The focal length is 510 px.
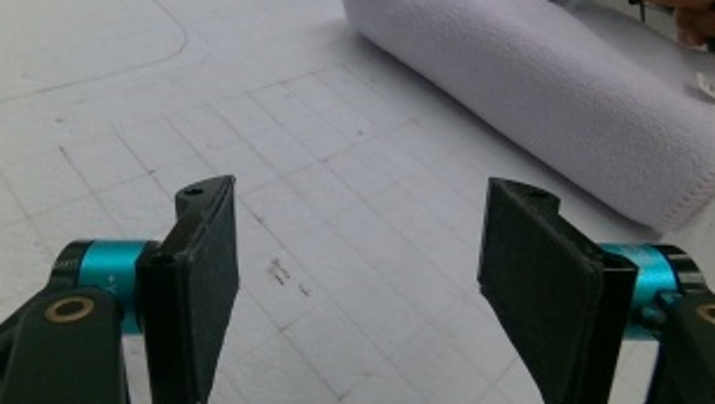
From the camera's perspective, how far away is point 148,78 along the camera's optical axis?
0.658ft

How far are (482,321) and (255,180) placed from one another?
89mm

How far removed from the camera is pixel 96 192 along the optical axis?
0.505ft

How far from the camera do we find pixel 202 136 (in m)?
0.19

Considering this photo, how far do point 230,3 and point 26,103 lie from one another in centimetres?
12.8

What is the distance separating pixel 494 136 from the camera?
24.6cm

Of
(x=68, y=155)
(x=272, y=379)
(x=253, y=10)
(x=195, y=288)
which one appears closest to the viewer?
(x=195, y=288)

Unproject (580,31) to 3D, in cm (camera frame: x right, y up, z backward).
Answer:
(10.8, 8.3, -25.5)

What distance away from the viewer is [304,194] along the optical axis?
0.18 meters

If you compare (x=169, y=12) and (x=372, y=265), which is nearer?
(x=372, y=265)

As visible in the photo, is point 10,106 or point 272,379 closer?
point 272,379

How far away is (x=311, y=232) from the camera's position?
170mm

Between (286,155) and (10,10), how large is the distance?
0.14m

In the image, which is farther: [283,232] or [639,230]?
[639,230]

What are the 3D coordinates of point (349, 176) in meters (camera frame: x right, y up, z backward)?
(-0.004, 0.010, -0.196)

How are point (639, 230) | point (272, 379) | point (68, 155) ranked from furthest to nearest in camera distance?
1. point (639, 230)
2. point (68, 155)
3. point (272, 379)

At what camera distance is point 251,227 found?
0.16 m

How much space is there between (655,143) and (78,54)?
23.3cm

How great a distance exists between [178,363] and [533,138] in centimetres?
19.4

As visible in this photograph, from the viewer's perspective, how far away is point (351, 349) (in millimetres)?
145

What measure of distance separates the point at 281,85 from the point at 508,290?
0.514ft

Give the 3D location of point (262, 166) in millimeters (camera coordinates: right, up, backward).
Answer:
(-35, 13, -184)

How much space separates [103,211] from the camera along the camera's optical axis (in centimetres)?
15.0
